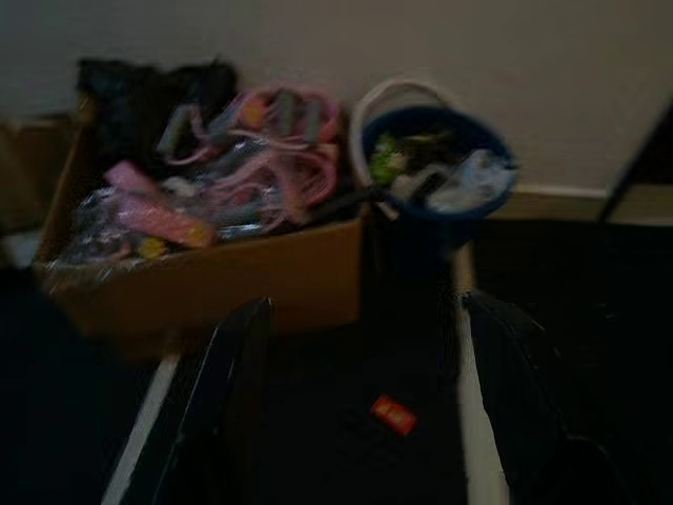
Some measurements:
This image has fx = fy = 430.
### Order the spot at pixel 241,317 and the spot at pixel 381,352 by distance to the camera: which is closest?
The spot at pixel 241,317.

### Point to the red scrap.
394,413

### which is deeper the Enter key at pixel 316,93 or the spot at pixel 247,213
No Enter key visible.

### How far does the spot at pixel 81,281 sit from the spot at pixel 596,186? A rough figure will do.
About 1155 mm.

